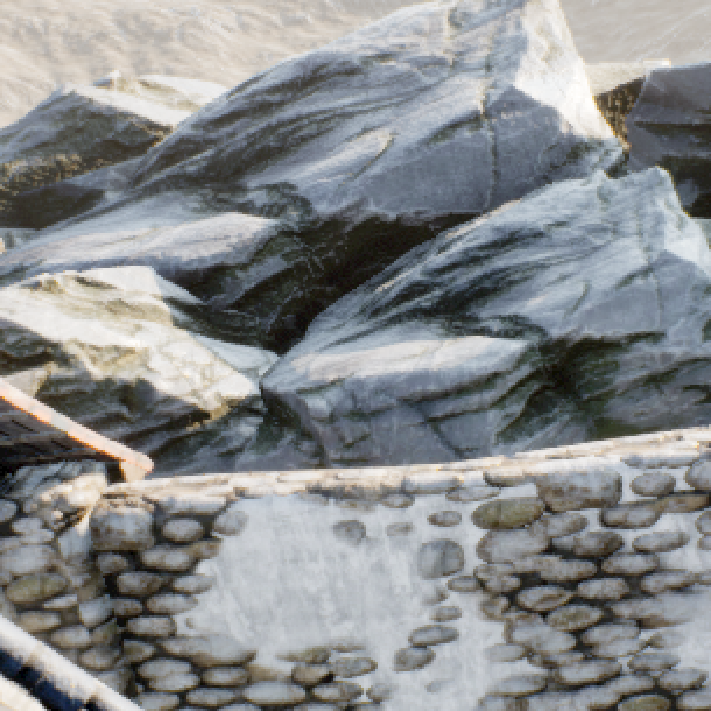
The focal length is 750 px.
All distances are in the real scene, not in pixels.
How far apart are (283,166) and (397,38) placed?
4796mm

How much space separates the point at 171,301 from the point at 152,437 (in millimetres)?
2739

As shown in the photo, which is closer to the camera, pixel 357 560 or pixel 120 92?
pixel 357 560

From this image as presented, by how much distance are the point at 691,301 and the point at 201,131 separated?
1428 centimetres

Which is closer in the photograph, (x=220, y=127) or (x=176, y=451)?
(x=176, y=451)

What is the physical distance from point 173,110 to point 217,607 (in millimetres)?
22197

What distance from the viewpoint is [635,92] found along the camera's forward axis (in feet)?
55.8

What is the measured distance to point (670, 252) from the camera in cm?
891

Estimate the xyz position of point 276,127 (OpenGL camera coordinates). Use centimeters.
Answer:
(-188, 554, -1747)

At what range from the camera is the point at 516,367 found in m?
8.46

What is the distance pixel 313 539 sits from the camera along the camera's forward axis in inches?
213

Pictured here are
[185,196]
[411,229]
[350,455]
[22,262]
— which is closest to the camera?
[350,455]

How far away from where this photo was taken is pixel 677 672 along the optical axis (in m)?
5.49

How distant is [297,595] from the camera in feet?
18.4

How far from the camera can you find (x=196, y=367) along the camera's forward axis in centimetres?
1163

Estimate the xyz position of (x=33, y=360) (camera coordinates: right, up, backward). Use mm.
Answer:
(-4450, 23, -10882)

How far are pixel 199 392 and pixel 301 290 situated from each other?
3.55 meters

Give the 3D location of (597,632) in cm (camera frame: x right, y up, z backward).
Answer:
(172, -191, -544)

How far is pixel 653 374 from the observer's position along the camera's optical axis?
28.3ft

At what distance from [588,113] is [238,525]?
39.1 feet

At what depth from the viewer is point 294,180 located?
14.8 metres

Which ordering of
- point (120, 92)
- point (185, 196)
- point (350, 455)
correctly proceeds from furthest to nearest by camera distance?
1. point (120, 92)
2. point (185, 196)
3. point (350, 455)

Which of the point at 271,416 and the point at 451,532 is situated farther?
the point at 271,416
